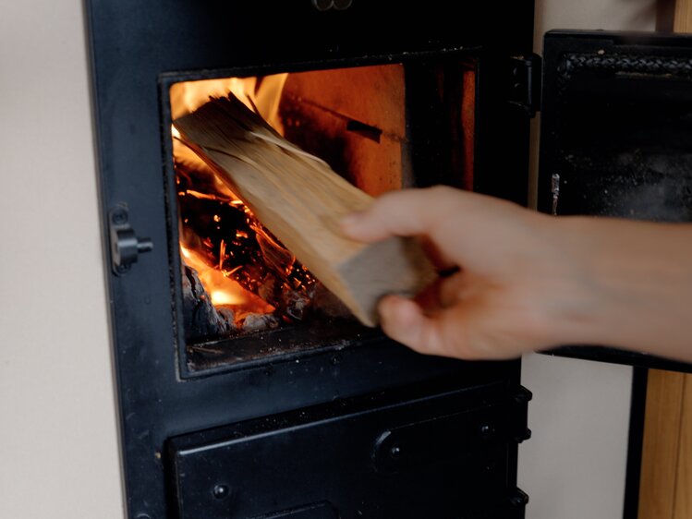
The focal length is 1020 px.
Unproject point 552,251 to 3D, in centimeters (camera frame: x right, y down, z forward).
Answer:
(15, -1, 76)

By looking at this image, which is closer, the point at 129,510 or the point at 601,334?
the point at 601,334

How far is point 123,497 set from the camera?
3.65 ft

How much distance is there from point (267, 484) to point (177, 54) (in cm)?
46

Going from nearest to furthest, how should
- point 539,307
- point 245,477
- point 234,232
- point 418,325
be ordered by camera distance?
point 539,307, point 418,325, point 245,477, point 234,232

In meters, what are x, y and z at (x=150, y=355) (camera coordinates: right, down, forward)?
(-0.20, 0.10, 1.03)

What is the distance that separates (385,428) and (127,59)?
1.61ft

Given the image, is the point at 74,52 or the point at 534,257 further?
the point at 74,52

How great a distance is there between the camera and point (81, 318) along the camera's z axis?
104 cm

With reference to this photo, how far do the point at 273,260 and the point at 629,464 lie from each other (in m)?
0.62

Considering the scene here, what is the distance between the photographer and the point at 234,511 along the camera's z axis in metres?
1.08

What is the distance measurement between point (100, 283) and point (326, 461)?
31 cm

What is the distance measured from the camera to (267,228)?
1.21m

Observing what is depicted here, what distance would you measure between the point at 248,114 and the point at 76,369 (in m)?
0.35

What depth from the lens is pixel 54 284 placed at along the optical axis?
1.02m

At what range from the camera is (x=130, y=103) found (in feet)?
3.13

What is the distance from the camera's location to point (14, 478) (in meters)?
1.08

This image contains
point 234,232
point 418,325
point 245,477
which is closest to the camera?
point 418,325

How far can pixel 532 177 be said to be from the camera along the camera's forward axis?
49.9 inches

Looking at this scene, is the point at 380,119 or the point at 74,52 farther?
the point at 380,119

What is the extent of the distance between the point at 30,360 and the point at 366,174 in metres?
0.48

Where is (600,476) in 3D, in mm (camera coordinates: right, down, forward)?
(369, 314, 1472)

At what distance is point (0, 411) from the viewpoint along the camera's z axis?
1041mm
